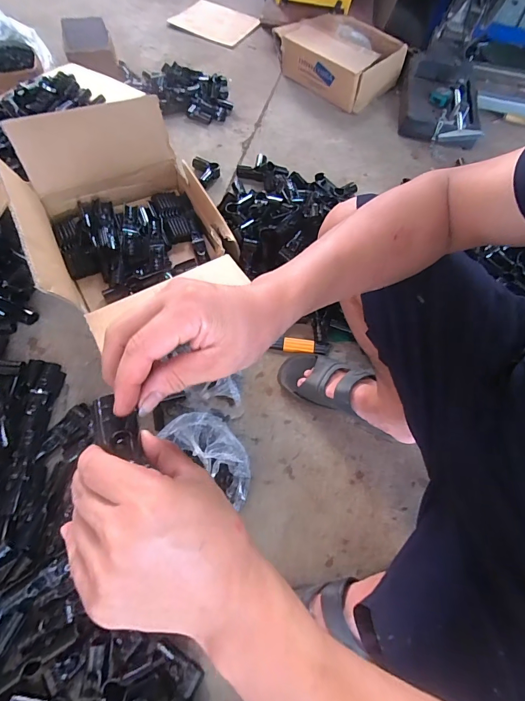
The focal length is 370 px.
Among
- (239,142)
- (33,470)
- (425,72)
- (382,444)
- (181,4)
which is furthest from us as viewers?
(181,4)

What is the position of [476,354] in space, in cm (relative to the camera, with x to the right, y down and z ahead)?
(26.3, 0.2, 44.8)

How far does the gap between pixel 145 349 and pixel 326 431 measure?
58.8 centimetres

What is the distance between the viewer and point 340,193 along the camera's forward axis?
3.228 ft

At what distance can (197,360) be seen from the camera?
276 mm

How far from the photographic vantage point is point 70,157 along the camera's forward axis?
761mm

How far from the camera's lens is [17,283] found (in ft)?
2.634

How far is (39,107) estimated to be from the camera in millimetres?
905

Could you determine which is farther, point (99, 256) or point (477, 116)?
point (477, 116)

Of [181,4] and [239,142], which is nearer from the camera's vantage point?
[239,142]

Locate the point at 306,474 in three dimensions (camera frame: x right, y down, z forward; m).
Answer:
(0.087, 0.227, 0.743)

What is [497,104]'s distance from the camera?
1.229 metres

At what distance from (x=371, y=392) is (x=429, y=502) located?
11.30 inches

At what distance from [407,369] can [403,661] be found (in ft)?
0.919

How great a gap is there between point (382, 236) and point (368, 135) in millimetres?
1039

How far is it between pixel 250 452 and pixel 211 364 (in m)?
0.504

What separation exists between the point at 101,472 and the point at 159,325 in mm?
100

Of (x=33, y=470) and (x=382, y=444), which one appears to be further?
(x=382, y=444)

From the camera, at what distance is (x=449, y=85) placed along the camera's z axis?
115.7cm

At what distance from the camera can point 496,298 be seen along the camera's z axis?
0.463 metres

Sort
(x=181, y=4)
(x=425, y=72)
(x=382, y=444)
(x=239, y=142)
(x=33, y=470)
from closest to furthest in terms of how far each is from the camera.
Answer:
1. (x=33, y=470)
2. (x=382, y=444)
3. (x=239, y=142)
4. (x=425, y=72)
5. (x=181, y=4)

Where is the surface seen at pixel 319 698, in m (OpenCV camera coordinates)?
(0.033, 0.188, 0.231)

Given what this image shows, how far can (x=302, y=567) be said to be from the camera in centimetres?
68.3
